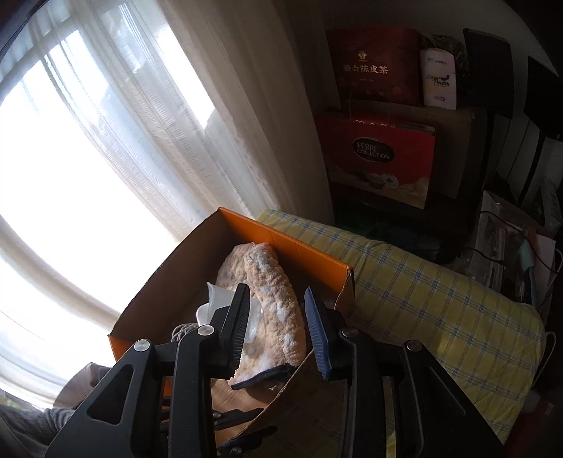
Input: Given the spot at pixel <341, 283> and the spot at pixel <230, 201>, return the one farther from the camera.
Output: the spot at pixel <230, 201>
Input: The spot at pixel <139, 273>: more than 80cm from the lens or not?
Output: no
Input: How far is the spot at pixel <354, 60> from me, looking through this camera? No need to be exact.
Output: 37cm
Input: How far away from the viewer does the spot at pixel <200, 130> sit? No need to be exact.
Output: 36cm
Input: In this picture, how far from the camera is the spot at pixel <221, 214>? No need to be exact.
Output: 35cm
